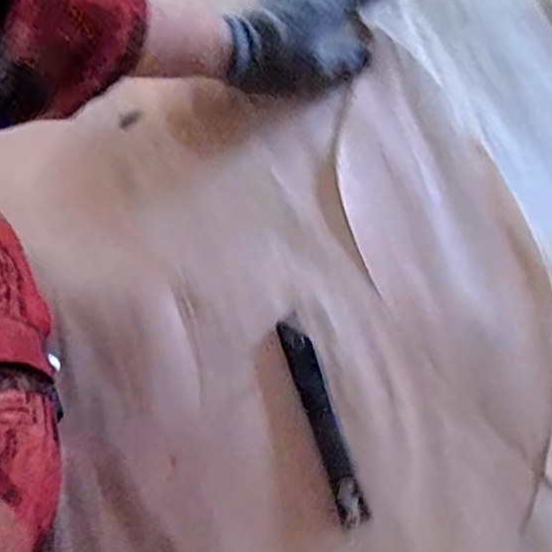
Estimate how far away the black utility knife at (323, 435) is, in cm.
42.8
